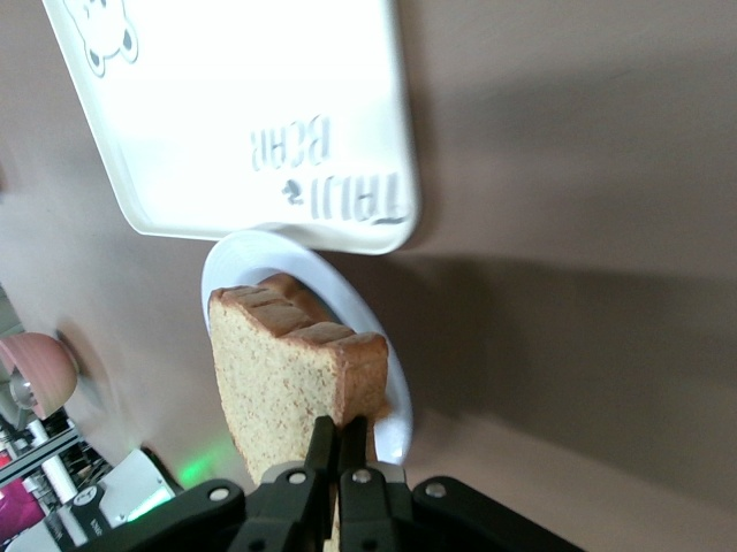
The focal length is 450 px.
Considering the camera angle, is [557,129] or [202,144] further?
[202,144]

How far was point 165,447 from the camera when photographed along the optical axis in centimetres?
80.1

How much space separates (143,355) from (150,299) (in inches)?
6.01

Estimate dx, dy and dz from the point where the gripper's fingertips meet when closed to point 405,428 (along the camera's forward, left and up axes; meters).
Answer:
(0.127, -0.034, -0.039)

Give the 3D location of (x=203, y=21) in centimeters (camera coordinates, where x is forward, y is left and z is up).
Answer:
(30.9, 11.7, 18.0)

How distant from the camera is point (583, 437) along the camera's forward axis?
251 mm

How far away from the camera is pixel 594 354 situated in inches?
8.97

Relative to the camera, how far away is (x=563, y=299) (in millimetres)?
227

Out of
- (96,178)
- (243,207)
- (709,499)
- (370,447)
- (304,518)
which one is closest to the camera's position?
(304,518)

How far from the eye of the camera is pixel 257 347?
0.19m

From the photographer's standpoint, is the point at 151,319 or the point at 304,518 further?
the point at 151,319

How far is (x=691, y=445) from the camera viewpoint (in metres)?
0.21

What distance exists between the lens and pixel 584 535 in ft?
0.91

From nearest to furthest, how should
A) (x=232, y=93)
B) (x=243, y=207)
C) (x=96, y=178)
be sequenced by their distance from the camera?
(x=232, y=93), (x=243, y=207), (x=96, y=178)

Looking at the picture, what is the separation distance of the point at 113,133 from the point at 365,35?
0.34 metres

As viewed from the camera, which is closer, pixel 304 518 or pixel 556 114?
pixel 304 518

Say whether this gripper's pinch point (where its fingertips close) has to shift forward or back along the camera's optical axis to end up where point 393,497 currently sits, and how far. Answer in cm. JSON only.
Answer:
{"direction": "back", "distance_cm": 5.0}

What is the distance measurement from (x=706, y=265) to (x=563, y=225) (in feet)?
0.19

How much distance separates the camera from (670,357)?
8.08 inches

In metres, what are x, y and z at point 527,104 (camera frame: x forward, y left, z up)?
(0.202, -0.072, 0.079)

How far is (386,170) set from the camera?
26.0 cm

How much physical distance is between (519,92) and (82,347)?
96.7 centimetres

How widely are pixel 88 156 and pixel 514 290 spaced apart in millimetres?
511

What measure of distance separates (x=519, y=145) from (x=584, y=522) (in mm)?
232

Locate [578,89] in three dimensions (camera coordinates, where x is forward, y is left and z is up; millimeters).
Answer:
(187, -88, 80)

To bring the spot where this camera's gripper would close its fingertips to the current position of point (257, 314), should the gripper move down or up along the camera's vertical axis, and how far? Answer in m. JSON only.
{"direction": "up", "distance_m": 0.044}

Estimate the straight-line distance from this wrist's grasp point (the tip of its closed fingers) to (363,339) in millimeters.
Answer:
40
